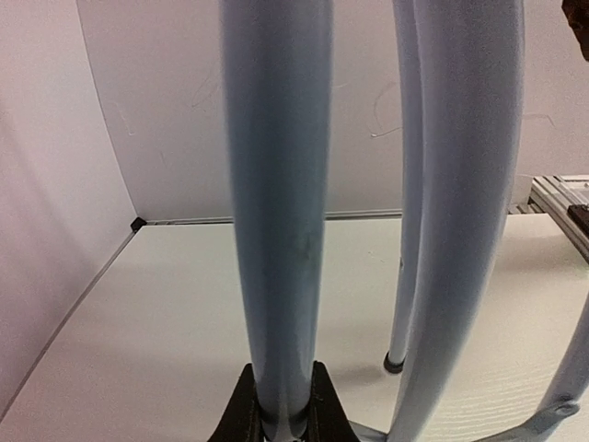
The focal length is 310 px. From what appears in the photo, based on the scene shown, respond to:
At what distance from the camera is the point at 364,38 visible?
37.2cm

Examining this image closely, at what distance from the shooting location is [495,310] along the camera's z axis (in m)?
0.27

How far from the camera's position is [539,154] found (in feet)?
1.35

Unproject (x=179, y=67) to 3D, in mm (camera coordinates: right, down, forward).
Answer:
(-160, -222, 418)

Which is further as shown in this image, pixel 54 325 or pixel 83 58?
pixel 83 58

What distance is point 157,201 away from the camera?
55.2 centimetres

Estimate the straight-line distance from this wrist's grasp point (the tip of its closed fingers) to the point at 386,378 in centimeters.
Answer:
19.2

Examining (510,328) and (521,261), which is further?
(521,261)

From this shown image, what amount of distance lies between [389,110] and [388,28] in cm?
12.1

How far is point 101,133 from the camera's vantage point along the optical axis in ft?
1.54

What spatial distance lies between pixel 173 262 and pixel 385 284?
28.8 centimetres

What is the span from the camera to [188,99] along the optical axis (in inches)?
17.49

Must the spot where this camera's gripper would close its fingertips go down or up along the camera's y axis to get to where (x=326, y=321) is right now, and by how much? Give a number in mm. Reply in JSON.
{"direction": "down", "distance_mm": 55}

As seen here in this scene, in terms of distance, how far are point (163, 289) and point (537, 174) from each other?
630 mm

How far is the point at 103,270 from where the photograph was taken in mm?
455

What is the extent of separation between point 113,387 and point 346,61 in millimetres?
488

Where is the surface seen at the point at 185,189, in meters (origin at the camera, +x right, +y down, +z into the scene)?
(-0.176, -0.046, 0.531)

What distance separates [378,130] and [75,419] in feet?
1.74

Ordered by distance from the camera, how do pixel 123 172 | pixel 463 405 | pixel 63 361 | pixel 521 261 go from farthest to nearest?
pixel 123 172
pixel 521 261
pixel 63 361
pixel 463 405

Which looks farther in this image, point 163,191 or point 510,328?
point 163,191

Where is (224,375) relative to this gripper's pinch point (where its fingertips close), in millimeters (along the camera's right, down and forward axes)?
(-58, 98, 173)

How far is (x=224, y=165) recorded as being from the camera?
49.8cm

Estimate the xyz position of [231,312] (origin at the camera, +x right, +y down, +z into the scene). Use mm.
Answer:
(-61, 108, 336)

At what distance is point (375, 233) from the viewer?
16.61 inches

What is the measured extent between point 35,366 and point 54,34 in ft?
1.55

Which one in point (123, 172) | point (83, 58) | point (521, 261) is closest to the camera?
point (521, 261)

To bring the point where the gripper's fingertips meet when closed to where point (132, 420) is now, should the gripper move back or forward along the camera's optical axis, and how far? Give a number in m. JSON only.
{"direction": "forward", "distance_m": 0.131}
